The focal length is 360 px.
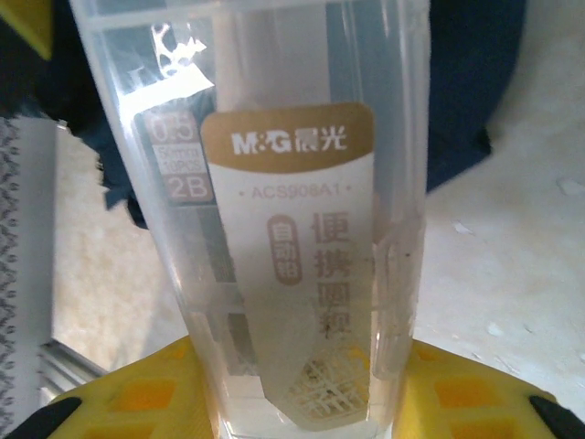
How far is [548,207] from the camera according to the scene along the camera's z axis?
0.169 meters

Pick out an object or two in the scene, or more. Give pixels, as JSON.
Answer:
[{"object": "clear case", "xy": [274, 137]}]

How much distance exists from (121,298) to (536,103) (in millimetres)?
444

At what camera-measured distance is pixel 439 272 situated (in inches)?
7.88

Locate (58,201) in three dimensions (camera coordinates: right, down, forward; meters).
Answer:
(-0.378, -0.035, 0.574)

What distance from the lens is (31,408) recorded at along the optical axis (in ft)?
1.991

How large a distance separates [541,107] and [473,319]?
0.111 meters

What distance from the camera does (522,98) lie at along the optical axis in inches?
6.95

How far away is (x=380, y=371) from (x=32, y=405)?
76.2cm

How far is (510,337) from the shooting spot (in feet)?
0.583

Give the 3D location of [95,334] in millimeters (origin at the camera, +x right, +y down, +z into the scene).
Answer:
(-264, 149, 478)

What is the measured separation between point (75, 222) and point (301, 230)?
1.869ft

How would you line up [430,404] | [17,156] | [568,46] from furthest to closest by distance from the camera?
[17,156] > [568,46] > [430,404]

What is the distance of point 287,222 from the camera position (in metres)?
0.057

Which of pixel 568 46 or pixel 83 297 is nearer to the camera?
pixel 568 46

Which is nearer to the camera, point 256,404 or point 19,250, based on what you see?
point 256,404

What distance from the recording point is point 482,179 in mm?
188

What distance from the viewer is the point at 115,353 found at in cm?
44.1
